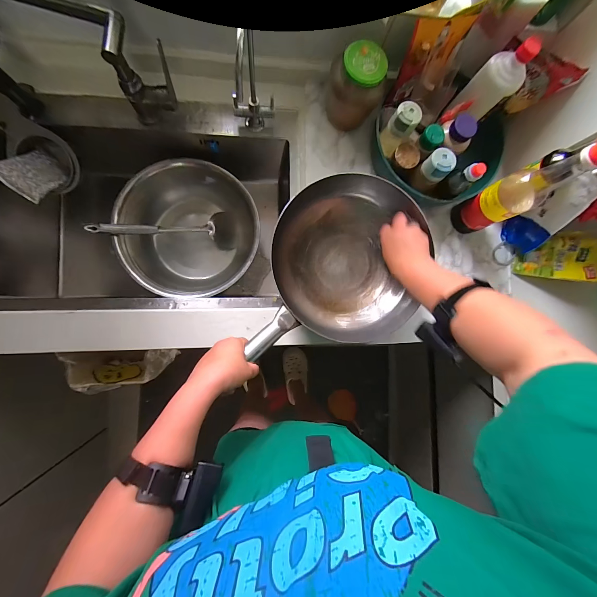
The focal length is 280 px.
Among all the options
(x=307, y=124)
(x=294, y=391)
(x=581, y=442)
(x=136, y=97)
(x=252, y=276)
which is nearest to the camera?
(x=581, y=442)

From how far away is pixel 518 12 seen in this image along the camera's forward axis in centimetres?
47.2

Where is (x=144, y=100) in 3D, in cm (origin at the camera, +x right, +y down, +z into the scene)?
(-29.4, -37.7, 52.7)

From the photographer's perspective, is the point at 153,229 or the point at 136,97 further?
the point at 153,229

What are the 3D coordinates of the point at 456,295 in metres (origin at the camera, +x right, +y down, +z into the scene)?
(0.217, -0.005, 0.379)

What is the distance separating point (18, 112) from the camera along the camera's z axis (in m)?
0.540

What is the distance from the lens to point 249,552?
197 millimetres

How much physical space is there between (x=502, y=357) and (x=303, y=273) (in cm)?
36.3

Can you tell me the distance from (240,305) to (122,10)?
584mm

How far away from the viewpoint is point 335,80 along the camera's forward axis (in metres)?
0.545

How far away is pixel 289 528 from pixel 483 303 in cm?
31.6

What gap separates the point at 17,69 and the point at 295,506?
891 millimetres

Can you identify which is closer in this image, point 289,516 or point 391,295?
point 289,516

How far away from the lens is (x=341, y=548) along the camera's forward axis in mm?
189

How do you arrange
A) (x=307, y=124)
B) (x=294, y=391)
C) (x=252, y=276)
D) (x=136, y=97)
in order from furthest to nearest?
(x=294, y=391), (x=252, y=276), (x=307, y=124), (x=136, y=97)

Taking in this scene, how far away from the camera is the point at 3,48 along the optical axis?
51.8cm

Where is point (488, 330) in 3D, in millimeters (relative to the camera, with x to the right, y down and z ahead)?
(224, 38, 327)

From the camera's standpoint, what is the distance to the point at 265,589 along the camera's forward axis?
0.579 feet

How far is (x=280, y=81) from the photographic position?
57.8cm

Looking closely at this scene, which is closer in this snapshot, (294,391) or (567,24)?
(567,24)

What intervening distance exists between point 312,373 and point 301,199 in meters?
1.101

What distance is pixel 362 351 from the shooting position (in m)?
1.460

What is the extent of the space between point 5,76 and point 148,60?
0.243 m
